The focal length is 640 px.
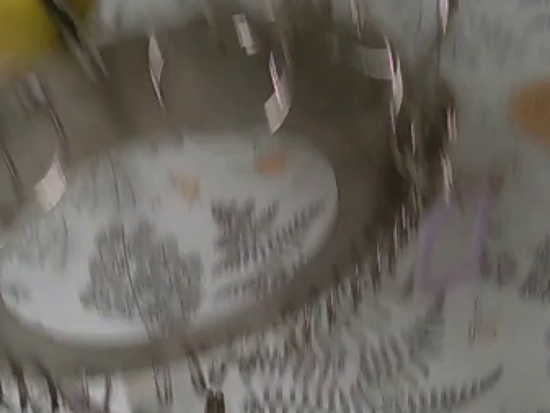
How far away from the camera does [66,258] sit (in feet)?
0.99

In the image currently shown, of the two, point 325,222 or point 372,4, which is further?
point 372,4

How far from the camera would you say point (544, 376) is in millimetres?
240

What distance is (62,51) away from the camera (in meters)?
0.10

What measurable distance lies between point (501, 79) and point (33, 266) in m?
0.24

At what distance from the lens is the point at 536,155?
0.30 m

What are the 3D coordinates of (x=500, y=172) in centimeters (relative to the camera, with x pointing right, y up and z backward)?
(9.9, 1.4, -29.5)

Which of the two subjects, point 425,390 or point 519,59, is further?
point 519,59

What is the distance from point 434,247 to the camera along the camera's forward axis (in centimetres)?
27.8

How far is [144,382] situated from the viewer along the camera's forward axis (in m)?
0.26

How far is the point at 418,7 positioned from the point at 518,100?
83mm

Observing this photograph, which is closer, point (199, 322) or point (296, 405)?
point (296, 405)

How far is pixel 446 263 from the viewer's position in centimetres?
27.3

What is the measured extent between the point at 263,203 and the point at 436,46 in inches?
4.92

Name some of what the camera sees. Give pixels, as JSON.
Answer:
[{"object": "keyring", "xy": [154, 183]}]

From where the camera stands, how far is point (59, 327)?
0.924ft

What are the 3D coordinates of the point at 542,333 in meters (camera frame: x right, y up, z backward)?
(0.102, -0.049, -0.250)

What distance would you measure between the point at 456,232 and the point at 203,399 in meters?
0.13
